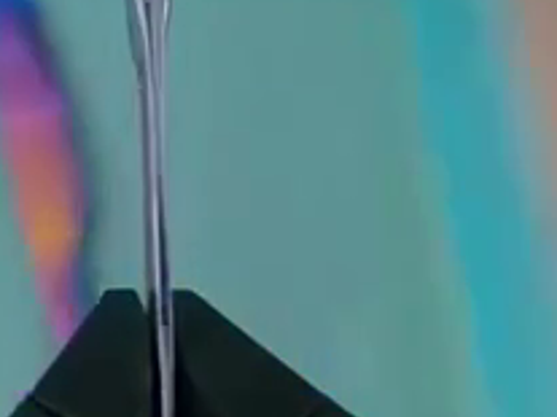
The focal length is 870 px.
As far as I can tell, the point at x=170, y=125 is 22.6 centimetres from the camera.
Straight-line distance, the point at x=33, y=402 to the point at x=421, y=337: 14.3 centimetres.
The depth of the point at x=192, y=326 is 9.3 centimetres.
Between the point at x=421, y=337 and the point at x=143, y=386, the more distant from the lens is the point at x=421, y=337.
From the viewpoint of this photo, the point at x=33, y=402 is 7.2 centimetres away.
Looking through the camera, the point at x=211, y=117 is about 22.6 centimetres away.
